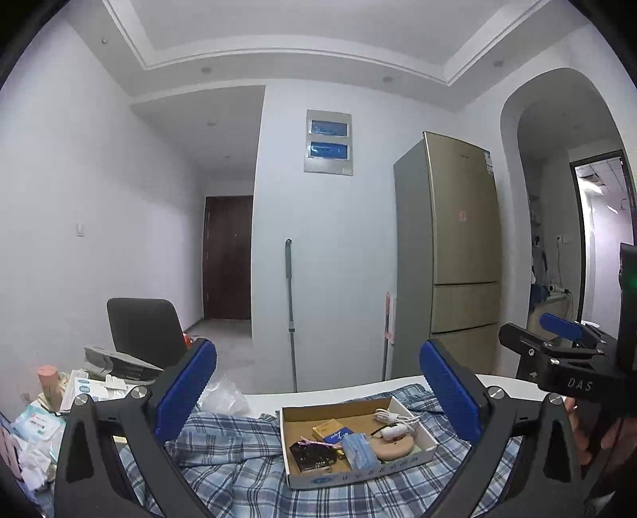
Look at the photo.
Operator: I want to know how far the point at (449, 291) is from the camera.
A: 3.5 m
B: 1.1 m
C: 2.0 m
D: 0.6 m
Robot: B
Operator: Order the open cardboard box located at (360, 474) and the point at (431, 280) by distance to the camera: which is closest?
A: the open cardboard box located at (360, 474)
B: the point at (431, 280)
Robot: A
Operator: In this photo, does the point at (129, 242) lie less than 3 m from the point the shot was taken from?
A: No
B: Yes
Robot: B
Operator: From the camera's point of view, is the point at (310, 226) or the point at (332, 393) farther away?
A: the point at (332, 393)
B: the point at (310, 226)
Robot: B
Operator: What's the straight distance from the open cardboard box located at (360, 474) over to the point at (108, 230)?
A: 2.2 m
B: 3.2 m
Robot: A
